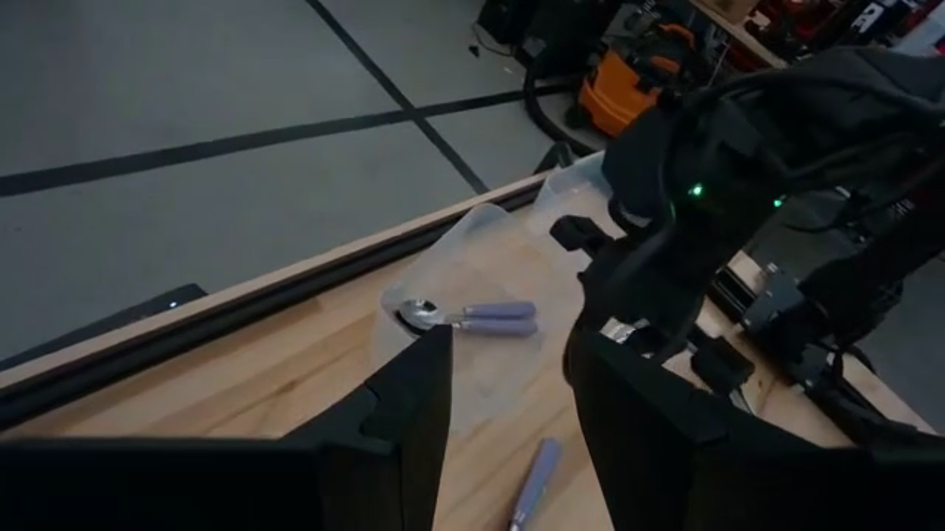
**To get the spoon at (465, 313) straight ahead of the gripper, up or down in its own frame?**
down

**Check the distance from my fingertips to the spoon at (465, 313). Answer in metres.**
0.378 m

